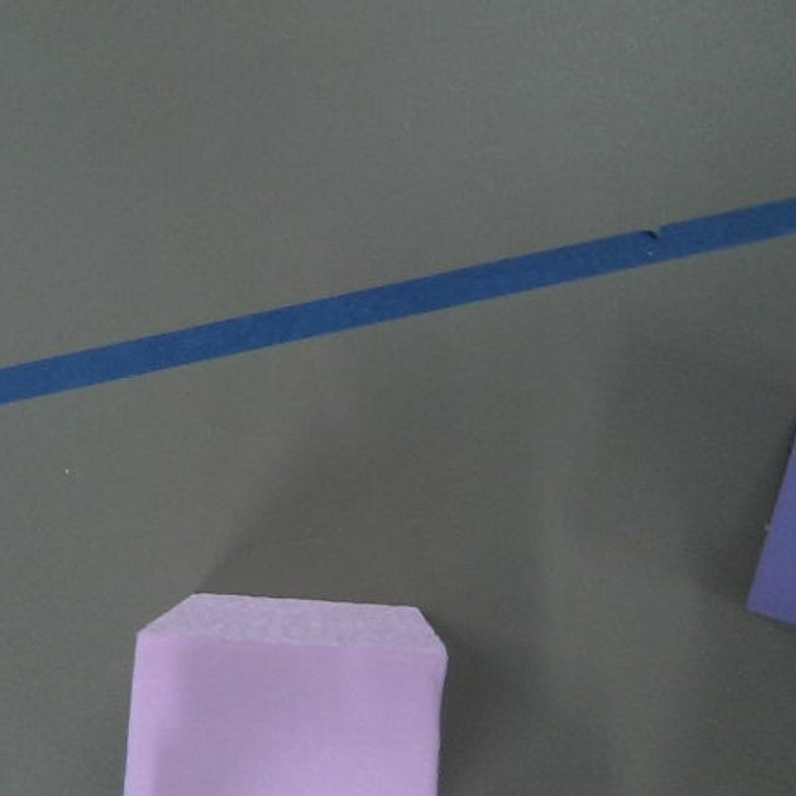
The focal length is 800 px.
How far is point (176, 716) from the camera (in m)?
0.150
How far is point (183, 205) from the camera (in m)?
0.226
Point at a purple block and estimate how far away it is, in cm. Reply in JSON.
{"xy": [284, 712], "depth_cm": 14.9}
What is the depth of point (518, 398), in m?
0.218
